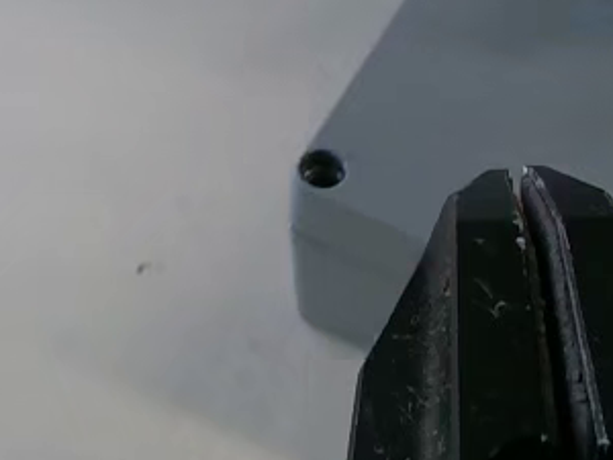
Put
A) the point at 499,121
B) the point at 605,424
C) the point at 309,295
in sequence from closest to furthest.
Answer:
the point at 605,424 → the point at 499,121 → the point at 309,295

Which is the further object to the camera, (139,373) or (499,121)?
(139,373)

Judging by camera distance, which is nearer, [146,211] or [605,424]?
[605,424]

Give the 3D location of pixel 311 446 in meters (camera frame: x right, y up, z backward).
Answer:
(0.002, -0.041, -0.164)

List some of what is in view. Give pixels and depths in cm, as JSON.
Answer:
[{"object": "lid", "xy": [573, 78], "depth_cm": 14.0}]

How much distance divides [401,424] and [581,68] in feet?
0.329

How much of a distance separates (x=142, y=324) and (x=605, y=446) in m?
0.130

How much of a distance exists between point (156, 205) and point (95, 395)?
43mm

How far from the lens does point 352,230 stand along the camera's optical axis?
135 millimetres

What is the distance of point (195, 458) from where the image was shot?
16.3 cm

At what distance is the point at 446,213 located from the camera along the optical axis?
0.081 m

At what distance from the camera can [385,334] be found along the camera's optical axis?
6.9cm

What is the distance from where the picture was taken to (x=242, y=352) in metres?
0.172

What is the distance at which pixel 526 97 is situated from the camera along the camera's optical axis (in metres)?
0.139

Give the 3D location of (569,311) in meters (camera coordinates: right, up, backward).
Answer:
(0.022, -0.007, -0.066)

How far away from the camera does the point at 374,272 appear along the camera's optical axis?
0.473 ft

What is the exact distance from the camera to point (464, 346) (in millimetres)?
63
